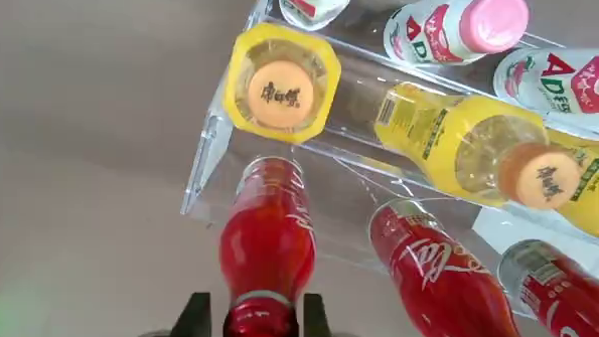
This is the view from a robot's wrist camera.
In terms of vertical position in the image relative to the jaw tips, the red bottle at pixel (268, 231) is further up.
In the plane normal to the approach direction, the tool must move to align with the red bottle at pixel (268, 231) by 0.3 centimeters right and 2.7 centimeters up.
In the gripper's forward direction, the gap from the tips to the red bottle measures 2.6 centimeters.
